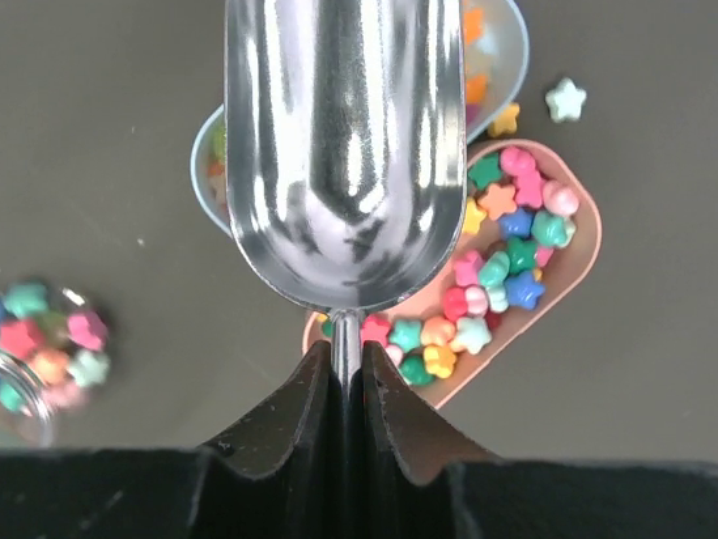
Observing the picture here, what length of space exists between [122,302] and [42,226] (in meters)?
0.06

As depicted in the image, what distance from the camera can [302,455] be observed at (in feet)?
0.24

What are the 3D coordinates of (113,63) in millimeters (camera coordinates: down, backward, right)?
(-115, -286, -137)

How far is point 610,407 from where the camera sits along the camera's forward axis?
15.09 inches

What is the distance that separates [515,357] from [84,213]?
298 millimetres

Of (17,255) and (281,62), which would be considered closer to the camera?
(281,62)

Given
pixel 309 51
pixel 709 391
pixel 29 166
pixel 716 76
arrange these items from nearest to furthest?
1. pixel 309 51
2. pixel 29 166
3. pixel 716 76
4. pixel 709 391

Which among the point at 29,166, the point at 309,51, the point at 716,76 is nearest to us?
the point at 309,51

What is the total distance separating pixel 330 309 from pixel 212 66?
0.723 ft

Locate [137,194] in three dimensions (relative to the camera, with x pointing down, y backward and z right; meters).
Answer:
(-0.045, -0.307, -0.132)

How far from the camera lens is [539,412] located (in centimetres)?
37.8

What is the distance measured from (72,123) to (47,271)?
0.09 meters

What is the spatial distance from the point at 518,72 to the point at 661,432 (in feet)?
1.00

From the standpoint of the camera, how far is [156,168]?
0.997ft

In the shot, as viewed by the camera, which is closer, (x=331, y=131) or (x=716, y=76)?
(x=331, y=131)

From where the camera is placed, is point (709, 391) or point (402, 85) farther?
point (709, 391)

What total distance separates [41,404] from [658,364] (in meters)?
0.41

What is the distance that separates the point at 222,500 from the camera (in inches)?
1.63

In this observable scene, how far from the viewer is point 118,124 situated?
0.29 m

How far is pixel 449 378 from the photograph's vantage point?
32.7cm

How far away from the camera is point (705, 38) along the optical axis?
31.6 cm

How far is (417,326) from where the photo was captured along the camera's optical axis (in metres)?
0.33

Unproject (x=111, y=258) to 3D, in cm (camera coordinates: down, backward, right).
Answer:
(-0.7, -31.5, -15.2)
